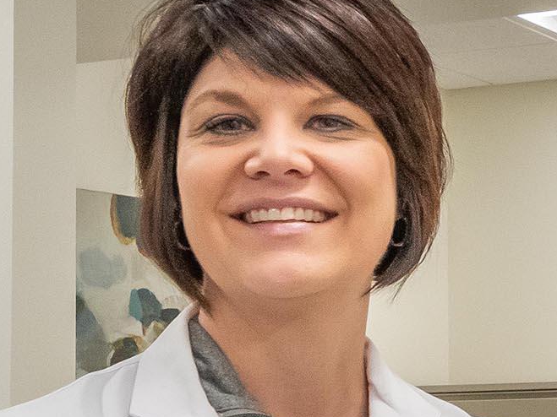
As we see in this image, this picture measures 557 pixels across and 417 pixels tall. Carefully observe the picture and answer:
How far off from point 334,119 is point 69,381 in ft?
7.90

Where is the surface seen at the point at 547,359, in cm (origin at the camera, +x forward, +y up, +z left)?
(844, -88, -155)

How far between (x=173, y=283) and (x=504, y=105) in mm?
7056

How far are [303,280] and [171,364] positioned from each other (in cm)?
27

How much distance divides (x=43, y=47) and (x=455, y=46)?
4.16m

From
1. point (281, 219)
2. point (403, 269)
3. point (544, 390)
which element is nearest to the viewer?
point (281, 219)

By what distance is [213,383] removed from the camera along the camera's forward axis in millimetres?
1553

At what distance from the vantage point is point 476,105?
8684 mm

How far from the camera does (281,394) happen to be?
1511mm

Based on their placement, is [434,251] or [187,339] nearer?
[187,339]

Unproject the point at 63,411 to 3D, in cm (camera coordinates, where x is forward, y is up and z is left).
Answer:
(152, -22, 23)

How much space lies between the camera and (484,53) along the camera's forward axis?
301 inches

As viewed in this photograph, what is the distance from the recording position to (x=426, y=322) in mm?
8645

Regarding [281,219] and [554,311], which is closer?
[281,219]

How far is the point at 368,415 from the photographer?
1610 mm

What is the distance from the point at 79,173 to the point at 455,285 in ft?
9.72

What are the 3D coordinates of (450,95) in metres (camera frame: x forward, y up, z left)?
(8.77, 0.68, -1.03)

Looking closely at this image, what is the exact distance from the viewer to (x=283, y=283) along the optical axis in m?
1.37

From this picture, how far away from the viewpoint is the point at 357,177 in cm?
140

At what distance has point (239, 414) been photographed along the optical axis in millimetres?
1502

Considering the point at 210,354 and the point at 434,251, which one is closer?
the point at 210,354

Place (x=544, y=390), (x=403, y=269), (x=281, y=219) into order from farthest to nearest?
(x=544, y=390) > (x=403, y=269) > (x=281, y=219)

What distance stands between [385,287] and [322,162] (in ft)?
1.32
